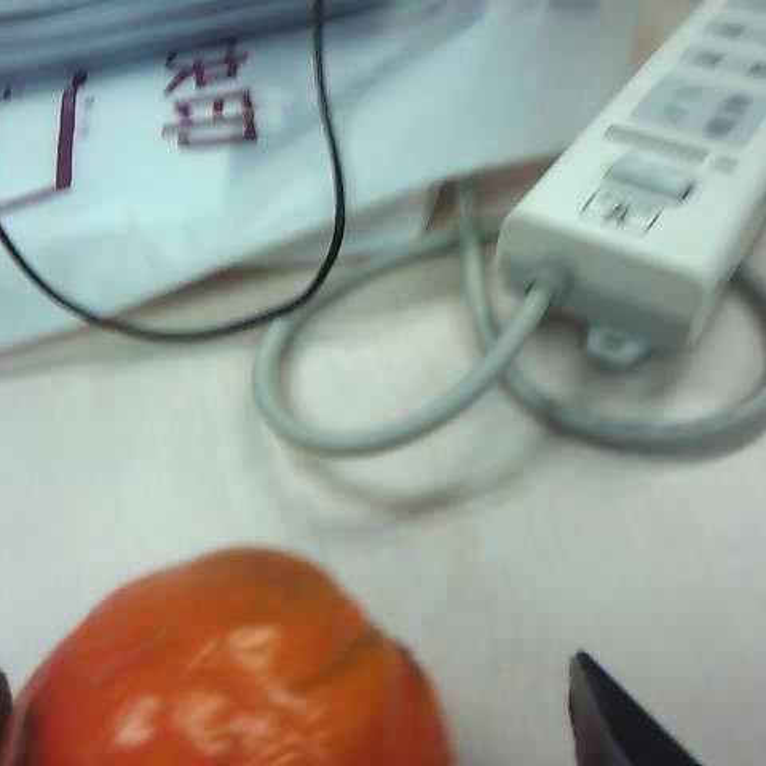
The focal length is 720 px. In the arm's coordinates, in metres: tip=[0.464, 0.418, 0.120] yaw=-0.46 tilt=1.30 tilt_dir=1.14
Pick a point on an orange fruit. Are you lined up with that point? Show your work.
Orange fruit: pixel (232, 661)
Going straight down, the gripper lands at: (286, 663)
Error right in the picture: about -0.003 m
Error up in the picture: about -0.006 m
Picture right, in the arm's axes = (cos(yaw), sin(yaw)) = (cos(-0.46), sin(-0.46)) = (0.896, -0.444)
Picture up, in the arm's axes = (-sin(yaw), cos(yaw)) = (0.444, 0.896)
Move = error right * picture right + error up * picture up = -0.003 * (0.896, -0.444) + (-0.006) * (0.444, 0.896) = (-0.005, -0.004) m
Goal = tip + move = (0.464, 0.418) + (-0.005, -0.004) = (0.459, 0.414) m
Length of the move = sqrt((-0.005)^2 + (-0.004)^2) = 0.006 m
Lined up (within 0.02 m)? 0.006 < 0.02, so yes
